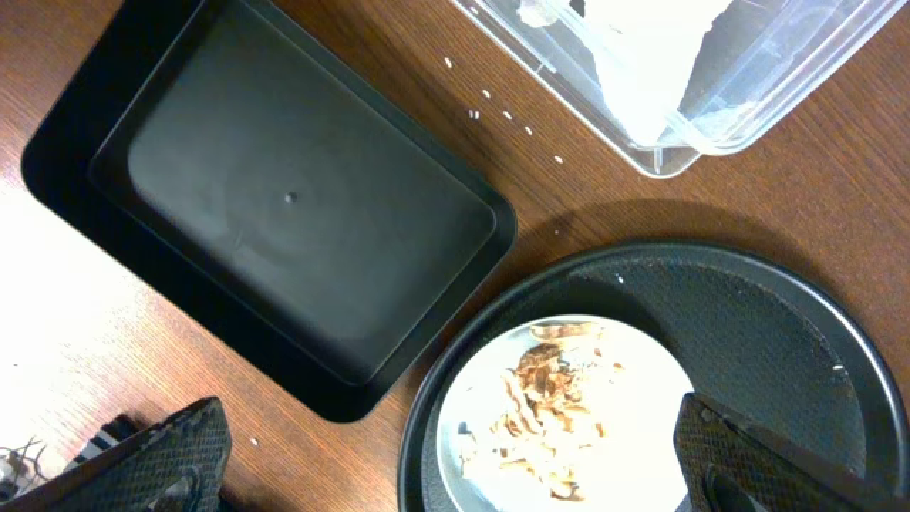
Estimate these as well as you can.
By how much should the gripper move forward to bring its tips level with the black tray near (x=225, y=158)?

Around 249 millimeters to go.

The black tray near (x=225, y=158) is on the left or the right of the end effector?

Looks like left.

Left/right offset of the plate near (x=646, y=388) with respect to the end effector?

About 137 millimeters to the right.

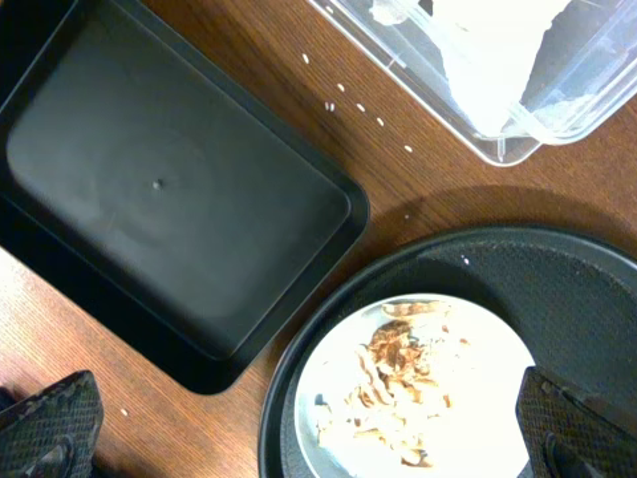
By how much should the gripper move forward to bring its tips level with the black tray near (x=97, y=148)?

Around 248 millimeters to go.

The black tray near (x=97, y=148) is on the left or the right of the end effector?

Looks like left.

Left/right offset of the plate near (x=485, y=450) with respect to the end effector?

About 138 millimeters to the right.

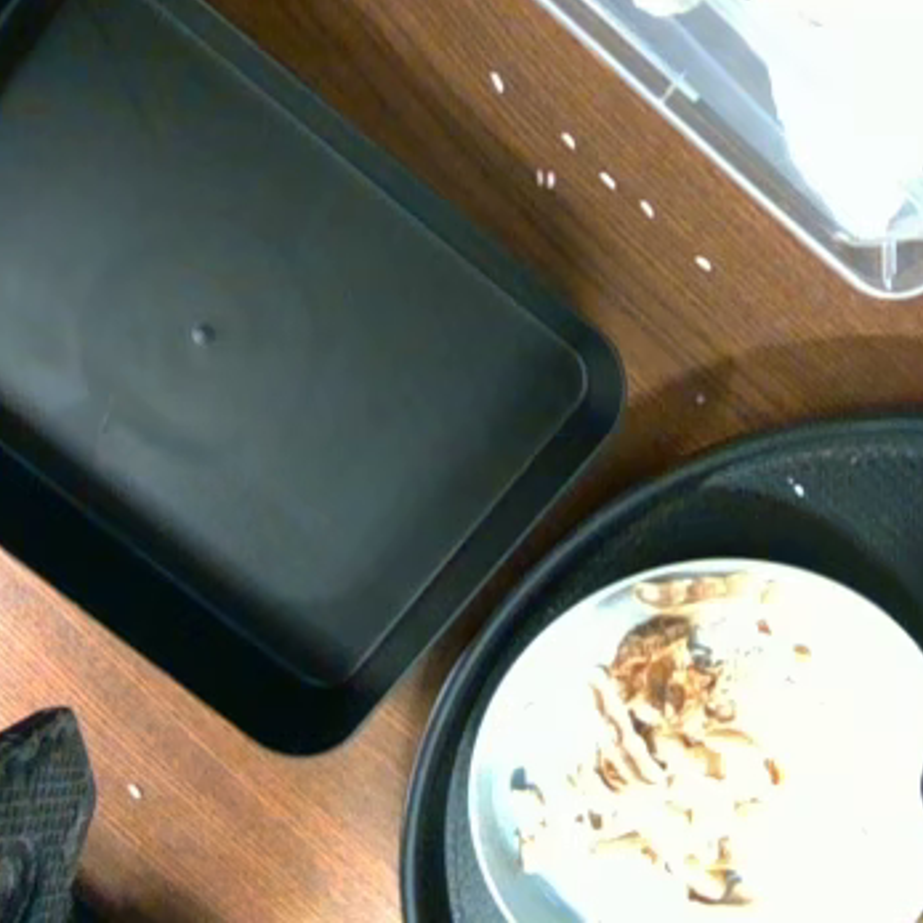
By how much should the gripper move forward to bring its tips level with the black tray near (x=83, y=267)?

Around 248 millimeters to go.

The black tray near (x=83, y=267) is on the left or the right of the end effector?

Looks like left.

